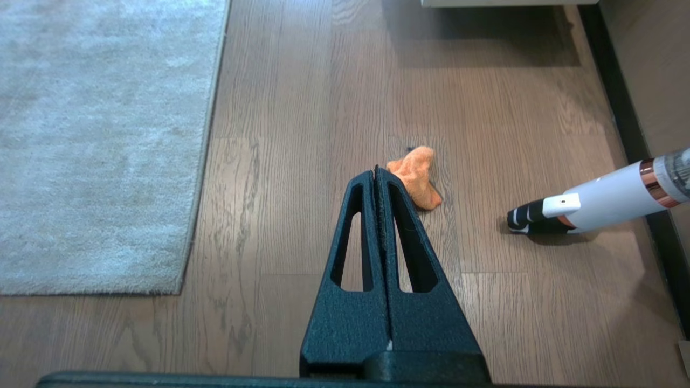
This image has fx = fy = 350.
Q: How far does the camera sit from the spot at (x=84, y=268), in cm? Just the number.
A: 65
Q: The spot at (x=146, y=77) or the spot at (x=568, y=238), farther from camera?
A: spot at (x=146, y=77)
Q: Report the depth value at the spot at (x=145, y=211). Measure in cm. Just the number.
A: 70
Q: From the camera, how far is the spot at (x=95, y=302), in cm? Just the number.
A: 64
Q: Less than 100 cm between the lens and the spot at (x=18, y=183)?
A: Yes.
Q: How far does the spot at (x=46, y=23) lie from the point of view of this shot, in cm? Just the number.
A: 88
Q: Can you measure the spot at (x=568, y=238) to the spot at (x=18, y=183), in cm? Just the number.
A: 113
